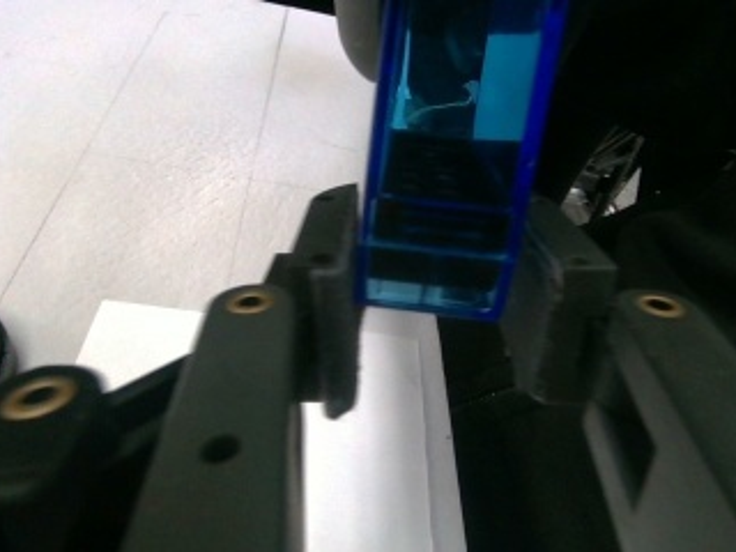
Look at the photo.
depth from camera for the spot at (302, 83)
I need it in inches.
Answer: 15.2 in
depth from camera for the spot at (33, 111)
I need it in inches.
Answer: 11.9 in
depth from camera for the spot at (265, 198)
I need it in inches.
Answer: 11.7 in
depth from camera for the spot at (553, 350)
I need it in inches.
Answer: 3.5 in
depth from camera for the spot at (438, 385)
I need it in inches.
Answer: 9.5 in
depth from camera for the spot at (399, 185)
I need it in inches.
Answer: 3.5 in
